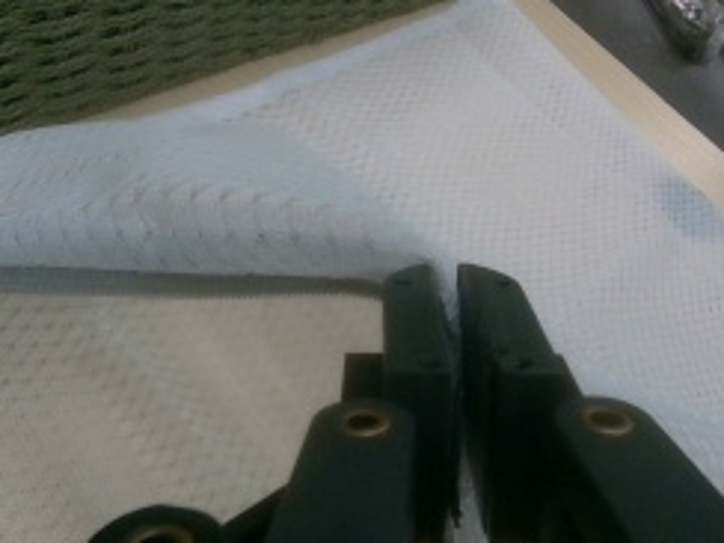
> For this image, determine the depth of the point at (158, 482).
I'd say 22.0 centimetres.
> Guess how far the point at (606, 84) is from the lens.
The camera is 42.1 centimetres from the point at (606, 84).
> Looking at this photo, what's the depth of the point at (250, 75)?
About 33.4 centimetres from the camera.
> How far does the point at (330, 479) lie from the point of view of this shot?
Looks like 6.1 centimetres.
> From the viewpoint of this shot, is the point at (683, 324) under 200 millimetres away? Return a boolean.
False
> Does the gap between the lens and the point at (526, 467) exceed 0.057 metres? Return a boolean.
True
